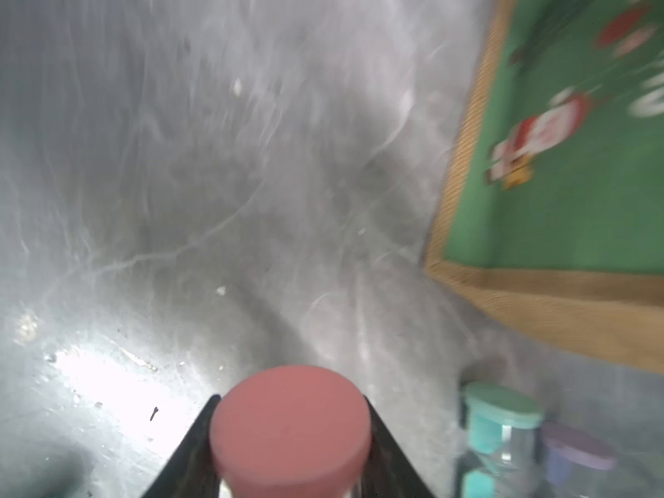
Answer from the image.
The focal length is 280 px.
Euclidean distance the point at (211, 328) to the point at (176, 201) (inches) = 2.6
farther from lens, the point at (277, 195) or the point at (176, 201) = point at (277, 195)
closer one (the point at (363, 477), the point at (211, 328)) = point at (363, 477)
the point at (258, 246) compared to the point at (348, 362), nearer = point at (258, 246)
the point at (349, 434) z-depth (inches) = 2.7
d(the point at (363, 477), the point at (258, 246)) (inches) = 4.3
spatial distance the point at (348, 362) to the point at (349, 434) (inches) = 4.6
